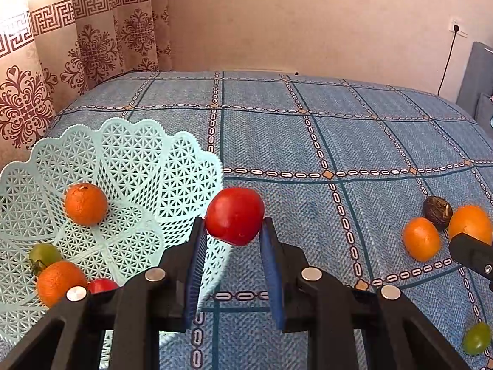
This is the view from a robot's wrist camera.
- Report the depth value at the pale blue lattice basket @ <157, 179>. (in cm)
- about 23 cm
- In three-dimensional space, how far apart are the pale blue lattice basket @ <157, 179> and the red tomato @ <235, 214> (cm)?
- about 14 cm
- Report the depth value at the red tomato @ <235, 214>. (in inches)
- about 4 in
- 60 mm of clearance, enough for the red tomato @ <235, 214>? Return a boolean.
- true
